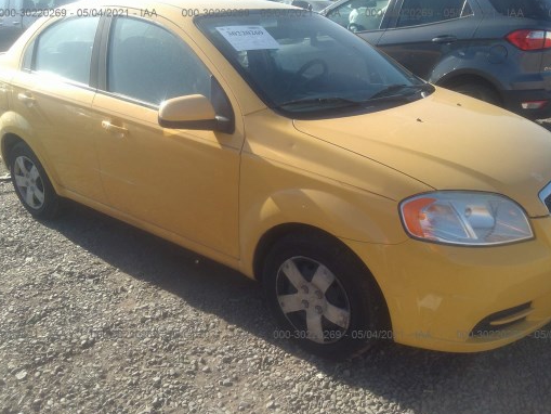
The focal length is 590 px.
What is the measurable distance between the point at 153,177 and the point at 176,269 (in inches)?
29.7

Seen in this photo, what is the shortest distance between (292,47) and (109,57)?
44.9 inches

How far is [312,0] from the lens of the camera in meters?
21.3

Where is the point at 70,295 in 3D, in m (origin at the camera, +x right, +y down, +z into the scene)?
(-1.22, 0.53, 3.50)

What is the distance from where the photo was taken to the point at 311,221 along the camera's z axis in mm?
2585

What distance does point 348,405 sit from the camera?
2580 millimetres

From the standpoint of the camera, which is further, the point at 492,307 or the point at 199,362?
the point at 199,362

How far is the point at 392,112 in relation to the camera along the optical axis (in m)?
3.08

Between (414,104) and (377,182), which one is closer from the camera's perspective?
(377,182)

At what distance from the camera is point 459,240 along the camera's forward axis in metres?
2.37

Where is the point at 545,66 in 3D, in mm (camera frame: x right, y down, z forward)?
(2594, -1350, 5704)

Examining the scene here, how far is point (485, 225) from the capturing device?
240 centimetres

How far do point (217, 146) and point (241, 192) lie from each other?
0.88ft

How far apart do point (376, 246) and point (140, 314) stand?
1.51 meters

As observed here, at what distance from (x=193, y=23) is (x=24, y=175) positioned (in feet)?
6.84

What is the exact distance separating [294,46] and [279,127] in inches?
33.4

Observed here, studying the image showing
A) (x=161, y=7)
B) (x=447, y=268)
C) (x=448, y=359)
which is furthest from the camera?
(x=161, y=7)

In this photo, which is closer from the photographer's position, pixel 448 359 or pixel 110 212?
pixel 448 359

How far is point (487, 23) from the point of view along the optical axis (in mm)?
5864

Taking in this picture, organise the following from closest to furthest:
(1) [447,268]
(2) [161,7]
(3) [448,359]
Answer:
1. (1) [447,268]
2. (3) [448,359]
3. (2) [161,7]

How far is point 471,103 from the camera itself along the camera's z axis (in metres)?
3.53

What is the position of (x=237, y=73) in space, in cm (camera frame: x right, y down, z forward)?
(-19, -68, 298)

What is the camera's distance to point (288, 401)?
262cm
